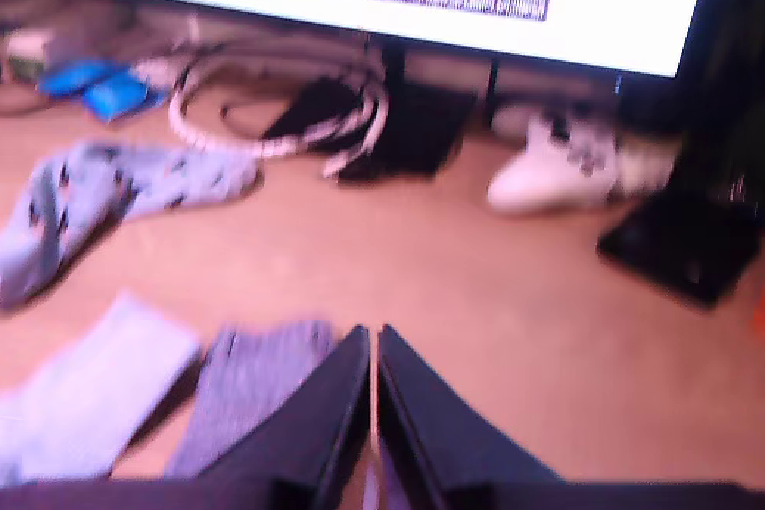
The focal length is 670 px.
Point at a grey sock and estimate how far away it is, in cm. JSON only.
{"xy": [252, 372], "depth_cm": 41.7}
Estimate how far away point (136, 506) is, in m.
0.054
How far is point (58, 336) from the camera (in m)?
0.458
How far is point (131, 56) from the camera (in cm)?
77.9
